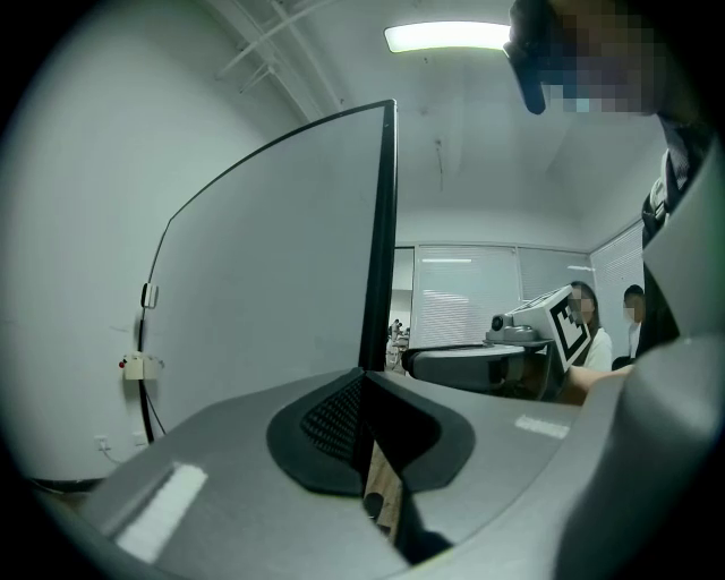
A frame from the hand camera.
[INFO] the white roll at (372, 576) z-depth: Not visible
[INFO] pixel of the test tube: Not found
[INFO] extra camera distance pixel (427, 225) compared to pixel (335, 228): 208.2 centimetres
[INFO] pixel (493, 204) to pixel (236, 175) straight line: 295.9 centimetres
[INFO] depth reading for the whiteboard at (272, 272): 18.5 centimetres
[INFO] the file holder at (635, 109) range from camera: No file holder in view
